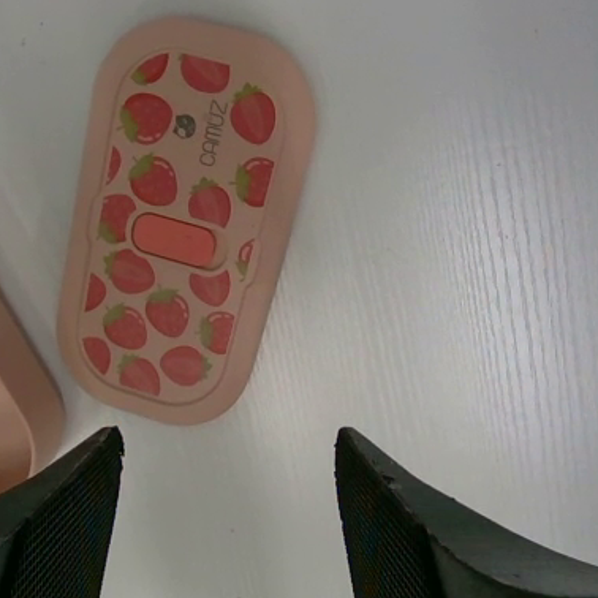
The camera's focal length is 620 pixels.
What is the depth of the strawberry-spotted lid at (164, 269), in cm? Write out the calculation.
True size: about 18.7 cm
Edge pixels: (130, 409), (225, 27)
Size in pixels = sqrt((225 - 130)^2 + (409 - 27)^2) = 394 px
Distance from the camera = focal length * true size / size in pixels = 620 * 18.7 / 394 = 29.4 cm
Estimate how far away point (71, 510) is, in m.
0.102
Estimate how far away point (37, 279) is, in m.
0.320
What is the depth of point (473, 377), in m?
0.295
